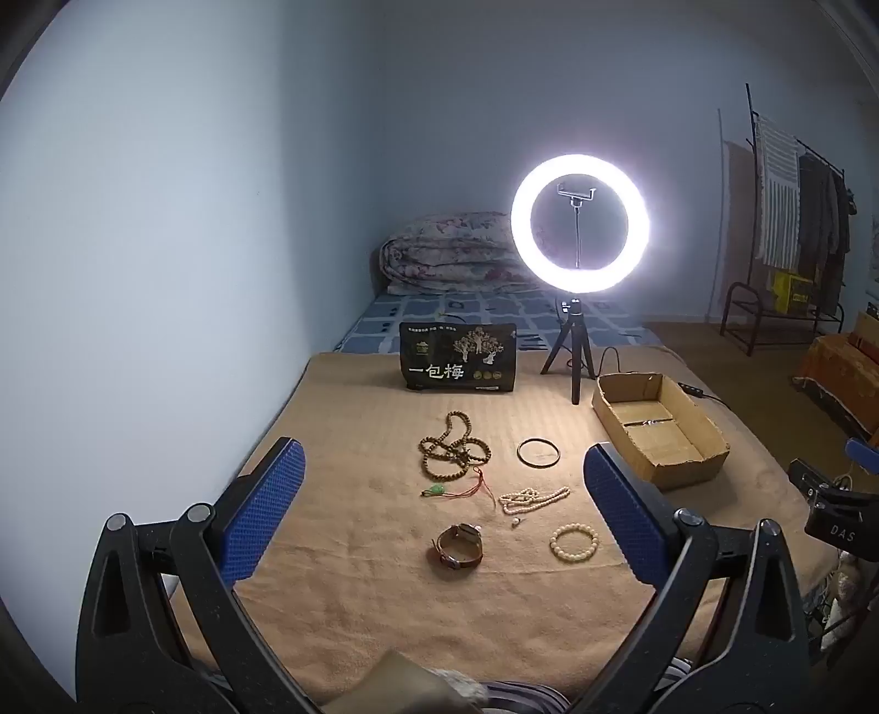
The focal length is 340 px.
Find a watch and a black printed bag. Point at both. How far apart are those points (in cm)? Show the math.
Watch: pixel (462, 531), depth ≈ 37.0 cm
Black printed bag: pixel (440, 355), depth ≈ 68.1 cm
Difference across the image ≈ 21.1 cm
Depth difference = 68.1 − 37.0 = 31.1 cm
Total distance = √(difference across the image² + depth difference²) = √(21.1² + 31.1²) = 37.6 cm
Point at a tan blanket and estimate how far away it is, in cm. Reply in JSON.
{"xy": [346, 586], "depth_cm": 30.7}
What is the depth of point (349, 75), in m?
0.892
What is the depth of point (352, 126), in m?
1.006
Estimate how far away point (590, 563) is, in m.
0.314
